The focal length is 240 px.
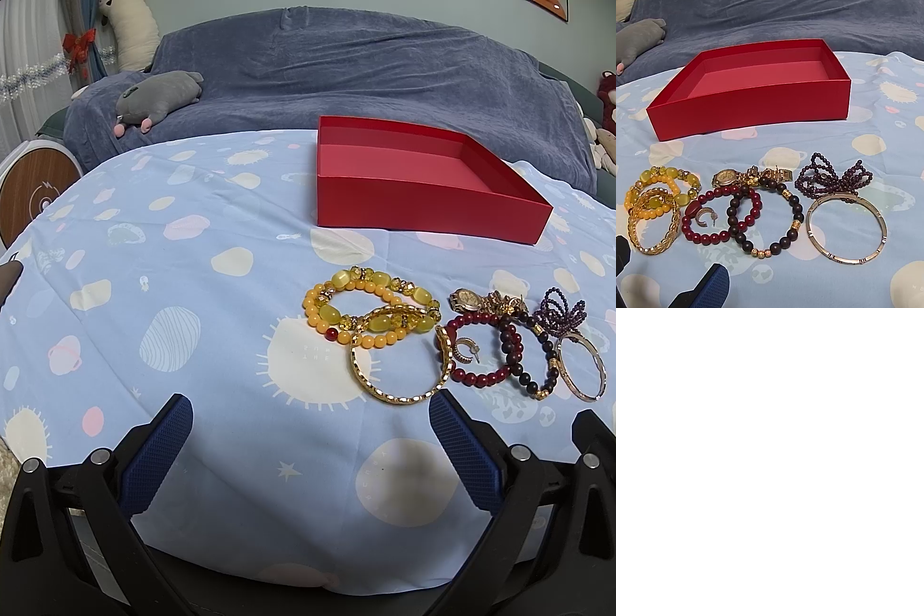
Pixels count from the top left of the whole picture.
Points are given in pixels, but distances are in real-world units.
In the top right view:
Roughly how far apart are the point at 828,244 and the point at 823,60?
1.231 feet

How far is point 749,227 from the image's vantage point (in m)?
0.178

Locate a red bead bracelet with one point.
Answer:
(722, 215)

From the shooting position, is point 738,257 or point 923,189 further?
point 923,189

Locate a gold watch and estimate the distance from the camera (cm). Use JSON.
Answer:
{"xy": [747, 175], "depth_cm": 21.5}

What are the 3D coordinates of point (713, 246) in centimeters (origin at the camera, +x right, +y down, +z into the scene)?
(-4.4, 6.5, 16.8)

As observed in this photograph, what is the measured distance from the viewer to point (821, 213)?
7.01 inches

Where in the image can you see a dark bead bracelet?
(769, 219)

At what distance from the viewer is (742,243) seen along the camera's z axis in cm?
16.1

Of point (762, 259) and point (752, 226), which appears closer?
point (762, 259)

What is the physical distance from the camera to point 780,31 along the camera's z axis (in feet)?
3.083

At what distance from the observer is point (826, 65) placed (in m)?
0.400

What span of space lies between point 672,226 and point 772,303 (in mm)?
105

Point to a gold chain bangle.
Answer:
[654,227]

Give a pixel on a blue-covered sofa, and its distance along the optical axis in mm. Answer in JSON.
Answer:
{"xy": [818, 7], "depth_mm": 1097}

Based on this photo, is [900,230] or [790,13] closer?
[900,230]

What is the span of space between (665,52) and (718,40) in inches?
10.22

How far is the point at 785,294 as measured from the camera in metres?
0.133

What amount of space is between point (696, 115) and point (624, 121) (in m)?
0.212

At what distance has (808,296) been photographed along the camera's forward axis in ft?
0.424

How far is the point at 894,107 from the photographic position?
0.961 feet

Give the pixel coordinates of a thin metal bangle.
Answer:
(846, 227)

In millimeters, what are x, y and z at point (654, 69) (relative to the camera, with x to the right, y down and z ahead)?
(-536, -395, 980)
